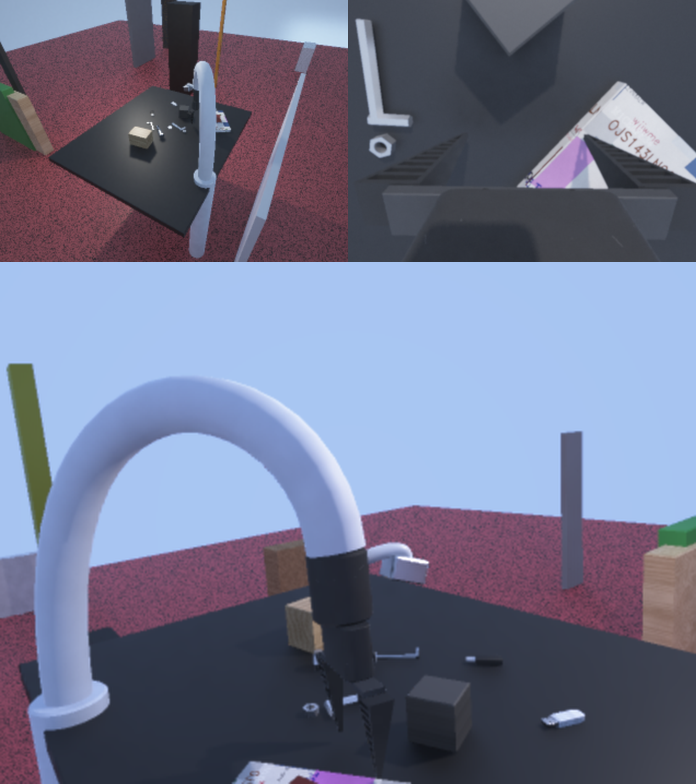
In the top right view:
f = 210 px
depth of the hex key at (x=374, y=81)

15.5 centimeters.

Say the depth of the spot at (x=391, y=83).

16.3 centimeters.

How far off is the nut at (x=379, y=148) from whoever took this picture?

17.8 centimeters.

In this picture, how far from the camera is the spot at (x=593, y=30)?

15.8 centimeters.

Say the depth of the spot at (x=492, y=160).

19.2 centimeters.

What depth would a depth sensor at the camera report for the spot at (x=642, y=83)?

17.4 centimeters.

Which sits in front relative to the camera, the spot at (x=492, y=21) or the spot at (x=374, y=158)?

The spot at (x=492, y=21).

For this image, determine the depth of the spot at (x=558, y=92).

17.3 centimeters.

